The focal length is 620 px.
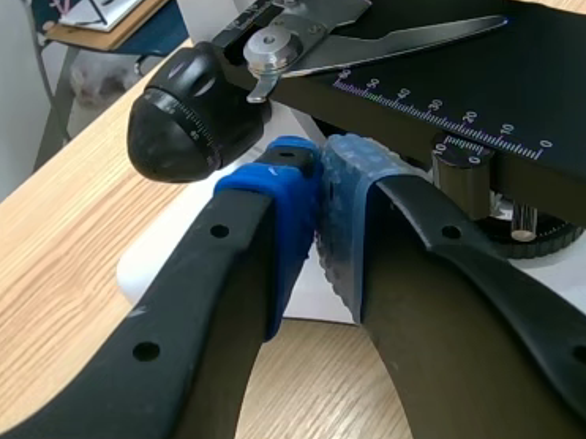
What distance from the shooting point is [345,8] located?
18.6cm

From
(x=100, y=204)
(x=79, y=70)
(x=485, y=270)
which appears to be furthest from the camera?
(x=79, y=70)

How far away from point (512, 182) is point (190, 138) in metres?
0.11

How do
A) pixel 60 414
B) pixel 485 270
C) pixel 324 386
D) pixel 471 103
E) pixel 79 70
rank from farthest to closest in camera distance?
1. pixel 79 70
2. pixel 324 386
3. pixel 471 103
4. pixel 485 270
5. pixel 60 414

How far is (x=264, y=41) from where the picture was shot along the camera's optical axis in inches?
7.03

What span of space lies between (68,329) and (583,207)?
322 mm

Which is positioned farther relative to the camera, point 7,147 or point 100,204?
point 7,147

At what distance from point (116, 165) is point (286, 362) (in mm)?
224

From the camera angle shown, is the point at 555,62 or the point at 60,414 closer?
the point at 60,414

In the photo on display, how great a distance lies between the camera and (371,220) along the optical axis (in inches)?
4.33

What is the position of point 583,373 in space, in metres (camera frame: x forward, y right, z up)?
(0.067, 0.030, -0.016)

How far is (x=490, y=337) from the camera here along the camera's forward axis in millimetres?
77

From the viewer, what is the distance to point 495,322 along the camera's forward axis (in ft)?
0.25

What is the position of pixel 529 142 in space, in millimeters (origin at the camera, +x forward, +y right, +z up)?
(148, 56, 18)

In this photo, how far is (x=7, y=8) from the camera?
4.408ft

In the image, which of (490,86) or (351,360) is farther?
(351,360)

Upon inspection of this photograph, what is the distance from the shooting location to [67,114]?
145.8cm

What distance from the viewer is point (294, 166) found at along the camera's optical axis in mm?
118

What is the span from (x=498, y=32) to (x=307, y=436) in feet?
0.69

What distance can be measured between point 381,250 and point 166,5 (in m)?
1.15

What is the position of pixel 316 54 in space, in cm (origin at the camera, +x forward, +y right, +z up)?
(17.7, 0.7, 4.8)

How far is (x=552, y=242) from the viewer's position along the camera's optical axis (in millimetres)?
251

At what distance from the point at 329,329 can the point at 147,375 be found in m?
0.28
